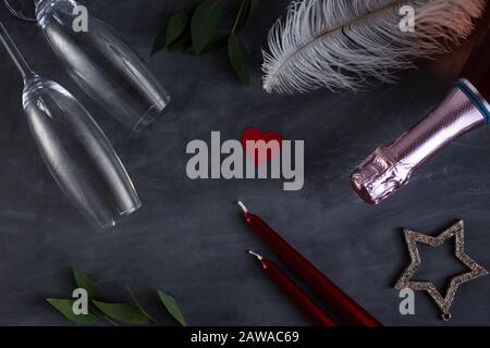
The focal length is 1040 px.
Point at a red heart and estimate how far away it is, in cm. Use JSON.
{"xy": [261, 146], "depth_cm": 105.2}
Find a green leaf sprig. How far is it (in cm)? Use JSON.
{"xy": [111, 308], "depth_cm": 103.6}
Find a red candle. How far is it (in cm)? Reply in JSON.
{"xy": [311, 275], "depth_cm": 102.4}
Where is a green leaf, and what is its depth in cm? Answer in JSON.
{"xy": [123, 312], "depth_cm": 104.0}
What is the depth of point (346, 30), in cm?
99.8
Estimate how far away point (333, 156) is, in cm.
104.6
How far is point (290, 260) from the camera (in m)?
1.03
